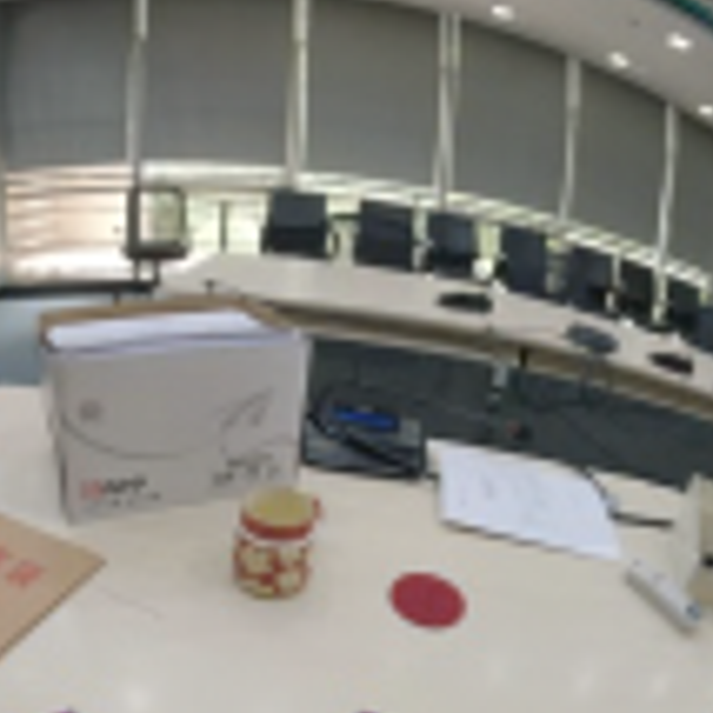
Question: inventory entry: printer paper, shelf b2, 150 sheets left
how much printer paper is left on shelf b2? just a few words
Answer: 150 sheets

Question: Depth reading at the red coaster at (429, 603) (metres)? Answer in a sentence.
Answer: The red coaster at (429, 603) has a depth from the camera of 0.61 metres.

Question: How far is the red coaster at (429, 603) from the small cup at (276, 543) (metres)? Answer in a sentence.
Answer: The distance separating the red coaster at (429, 603) and the small cup at (276, 543) is roughly 0.20 metres.

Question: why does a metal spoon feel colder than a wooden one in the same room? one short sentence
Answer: metal conducts heat away from your hand faster than wood does.

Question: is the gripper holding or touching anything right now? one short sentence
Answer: no, it doesn't appear to be holding or touching anything.

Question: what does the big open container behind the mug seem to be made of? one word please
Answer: cardboard

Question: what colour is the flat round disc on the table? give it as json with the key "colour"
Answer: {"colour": "red"}

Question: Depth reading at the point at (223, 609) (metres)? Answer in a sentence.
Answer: The range from the camera to the point at (223, 609) is 0.54 metres.

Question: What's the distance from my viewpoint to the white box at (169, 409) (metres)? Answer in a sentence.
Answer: The photo places the white box at (169, 409) at a depth of 0.65 metres.

